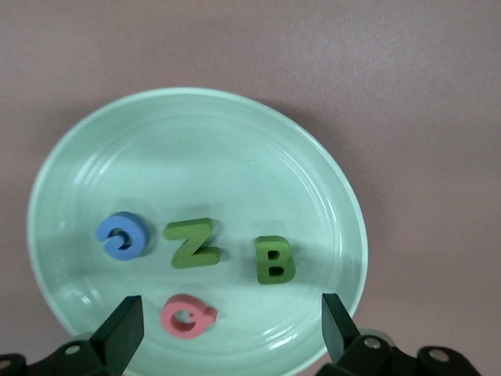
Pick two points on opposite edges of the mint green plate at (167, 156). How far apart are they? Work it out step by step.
Actual span ≈ 19.1 cm
Opposite edges: (28, 231), (365, 231)
Span in the image = 365 - 28 = 337 px
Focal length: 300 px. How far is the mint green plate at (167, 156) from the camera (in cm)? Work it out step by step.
Depth = focal length × actual span / span in the image = 300 × 19.1 / 337 = 17.0 cm
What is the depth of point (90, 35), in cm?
16.8
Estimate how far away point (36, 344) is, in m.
0.23
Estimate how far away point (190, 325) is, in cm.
21.3
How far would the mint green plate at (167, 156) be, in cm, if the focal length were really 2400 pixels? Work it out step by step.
Depth = focal length × actual span / span in the image = 2400 × 19.1 / 337 = 136.0 cm
